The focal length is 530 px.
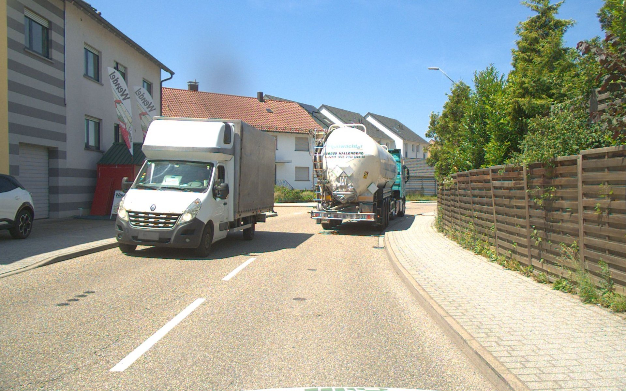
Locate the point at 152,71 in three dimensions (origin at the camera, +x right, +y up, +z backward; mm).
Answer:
(-9298, 6444, -29560)

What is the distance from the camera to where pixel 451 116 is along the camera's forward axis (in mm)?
18252

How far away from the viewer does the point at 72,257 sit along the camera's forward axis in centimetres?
1049

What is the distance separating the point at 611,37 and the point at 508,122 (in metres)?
7.01

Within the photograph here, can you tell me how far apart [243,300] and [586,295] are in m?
4.53

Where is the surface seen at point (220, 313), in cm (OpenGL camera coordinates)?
(-126, -149, -677)

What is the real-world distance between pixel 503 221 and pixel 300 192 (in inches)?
1457

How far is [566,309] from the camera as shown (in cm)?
625

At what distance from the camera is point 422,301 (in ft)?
24.9

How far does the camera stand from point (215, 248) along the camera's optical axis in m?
12.3

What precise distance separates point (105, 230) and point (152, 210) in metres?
5.45

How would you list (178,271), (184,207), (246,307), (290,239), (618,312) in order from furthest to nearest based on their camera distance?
(290,239) → (184,207) → (178,271) → (246,307) → (618,312)

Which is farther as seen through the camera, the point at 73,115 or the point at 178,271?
the point at 73,115

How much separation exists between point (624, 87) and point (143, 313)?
20.1ft

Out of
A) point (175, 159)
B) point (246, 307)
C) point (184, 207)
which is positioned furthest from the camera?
point (175, 159)

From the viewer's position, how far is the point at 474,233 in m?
12.5

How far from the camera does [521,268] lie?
9231 millimetres

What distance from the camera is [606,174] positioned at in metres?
6.46

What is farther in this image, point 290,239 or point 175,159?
point 290,239

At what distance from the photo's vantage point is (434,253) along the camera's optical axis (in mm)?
12209

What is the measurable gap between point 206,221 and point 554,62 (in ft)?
28.4

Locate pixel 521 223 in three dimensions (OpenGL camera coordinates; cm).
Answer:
(365, -53, -947)

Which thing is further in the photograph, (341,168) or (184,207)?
(341,168)
